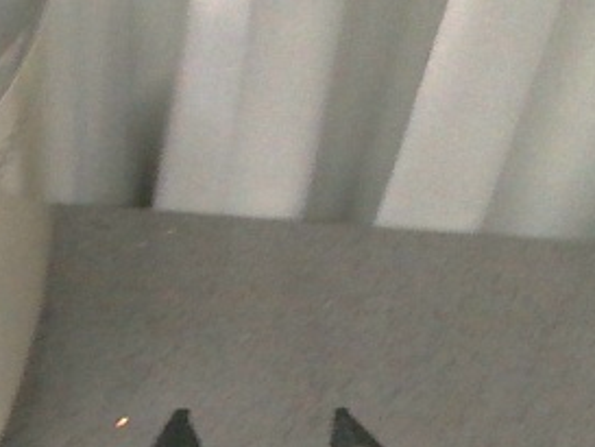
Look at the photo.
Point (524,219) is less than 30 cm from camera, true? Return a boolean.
False
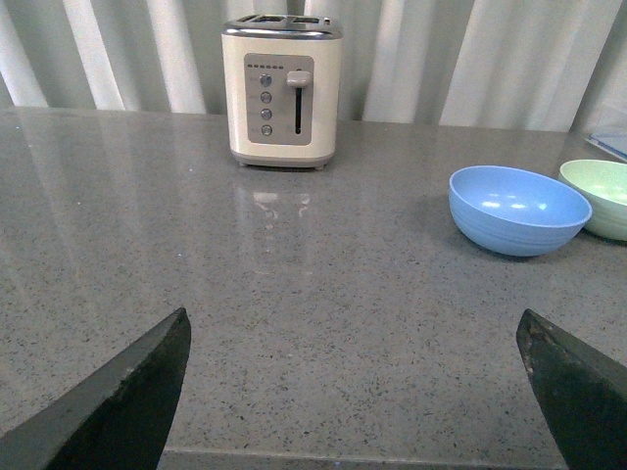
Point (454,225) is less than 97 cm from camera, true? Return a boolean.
True
